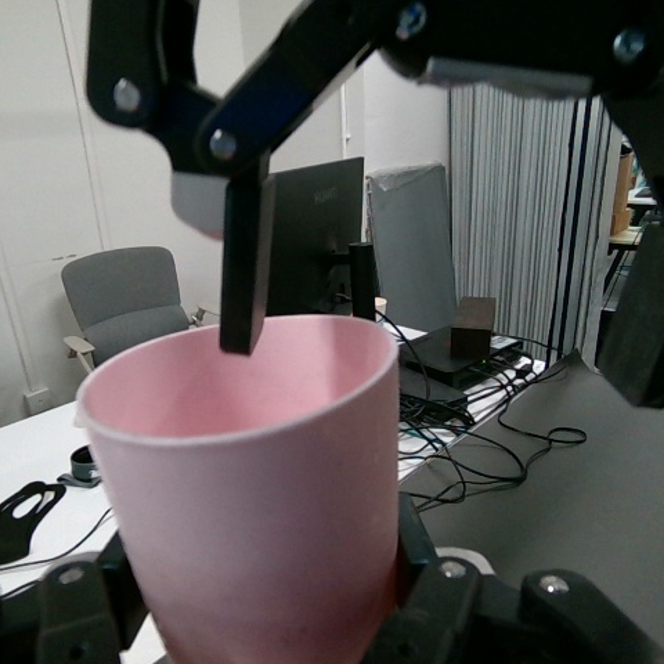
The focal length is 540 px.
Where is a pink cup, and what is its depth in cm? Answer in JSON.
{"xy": [248, 469], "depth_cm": 8.6}
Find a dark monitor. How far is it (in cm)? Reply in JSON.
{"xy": [318, 199], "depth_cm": 89.1}
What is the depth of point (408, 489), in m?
0.798
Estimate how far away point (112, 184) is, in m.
2.194
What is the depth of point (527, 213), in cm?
227.5
